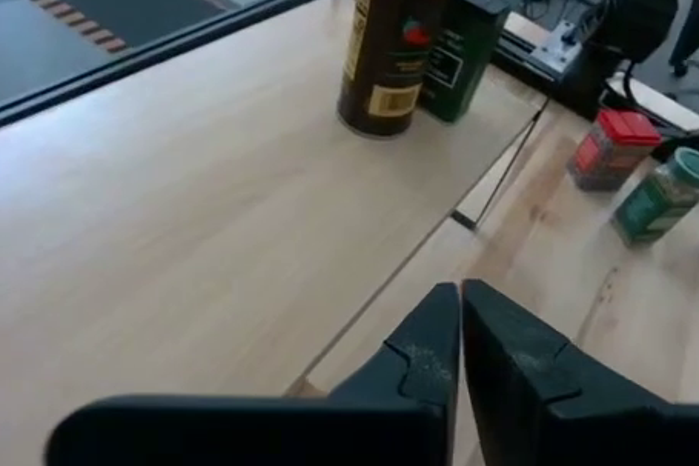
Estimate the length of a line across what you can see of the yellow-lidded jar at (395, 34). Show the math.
Physical size ≈ 4.5 cm
Edge pixels: (353, 26), (434, 42)
Size in pixels = sqrt((434 - 353)^2 + (42 - 26)^2) = 83 px
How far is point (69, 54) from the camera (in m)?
1.579
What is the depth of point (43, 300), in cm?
19.8
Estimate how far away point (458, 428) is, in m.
0.358
